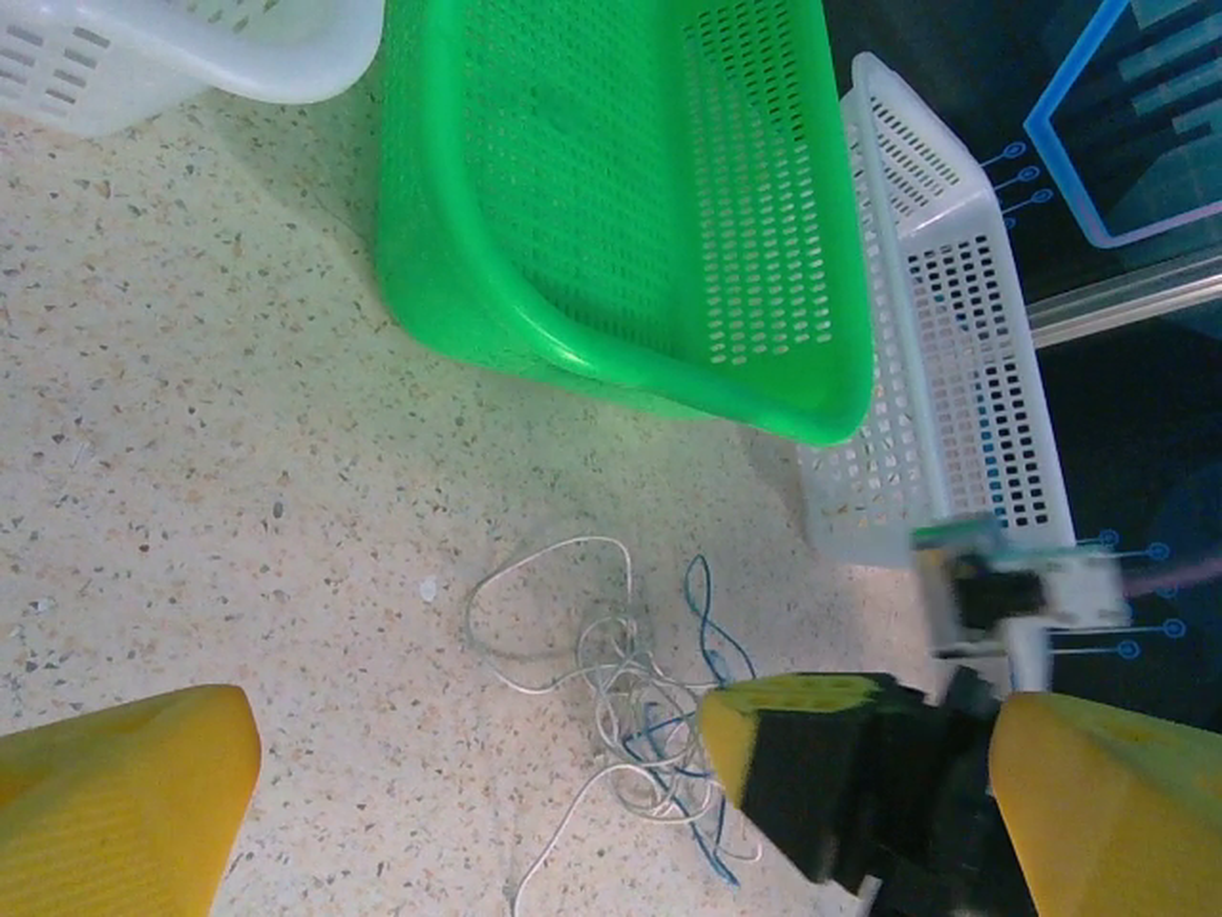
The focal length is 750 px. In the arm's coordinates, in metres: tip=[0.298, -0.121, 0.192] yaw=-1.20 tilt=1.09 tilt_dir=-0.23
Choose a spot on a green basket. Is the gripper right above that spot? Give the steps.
Green basket: at (611, 211)
Going straight down, the gripper lands at: (157, 722)
Offset right in the image ~ 0.168 m
Offset up in the image ~ 0.266 m
Image right, in the arm's axes = (cos(yaw), sin(yaw)) = (cos(-1.20), sin(-1.20)) = (0.362, -0.932)
Image up, in the arm's axes = (-sin(yaw), cos(yaw)) = (0.932, 0.362)
Move = offset right * image right + offset up * image up = 0.168 * (0.362, -0.932) + 0.266 * (0.932, 0.362) = (0.309, -0.060) m
Target = tip + move = (0.298, -0.121) + (0.309, -0.060) = (0.607, -0.181) m
Length of the move = sqrt(0.309**2 + (-0.060)**2) = 0.315 m
Lined up (within 0.02 m)? 0.315 >= 0.02, so no
